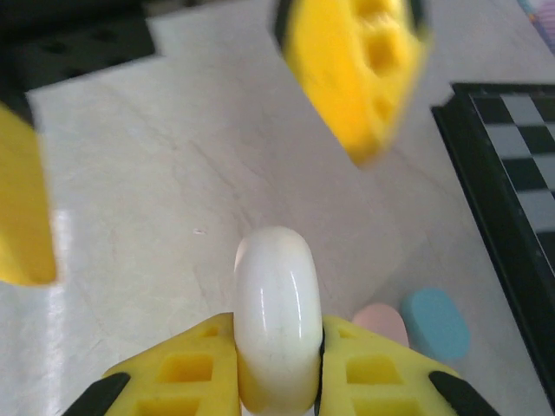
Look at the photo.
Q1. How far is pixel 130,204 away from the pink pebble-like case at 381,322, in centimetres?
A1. 23.5 cm

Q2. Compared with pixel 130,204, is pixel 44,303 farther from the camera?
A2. no

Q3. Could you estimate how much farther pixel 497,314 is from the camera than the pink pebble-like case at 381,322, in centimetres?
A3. 4.6 cm

